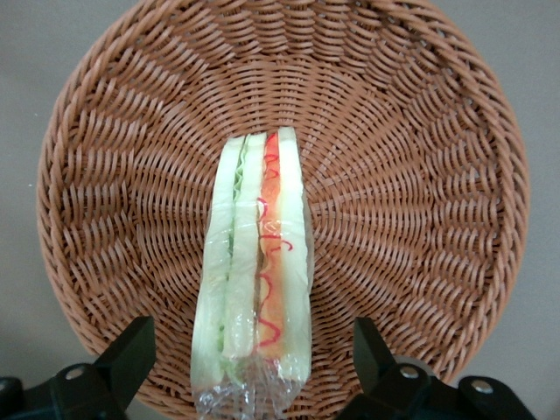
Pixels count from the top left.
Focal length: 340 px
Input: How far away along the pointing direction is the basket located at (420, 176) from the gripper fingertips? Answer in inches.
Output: 3.3 in
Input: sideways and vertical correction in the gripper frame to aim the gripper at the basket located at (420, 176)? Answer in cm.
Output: right: 10.8 cm / up: 6.6 cm
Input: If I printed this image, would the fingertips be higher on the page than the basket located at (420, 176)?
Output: no
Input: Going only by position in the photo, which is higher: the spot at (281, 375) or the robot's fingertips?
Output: the robot's fingertips
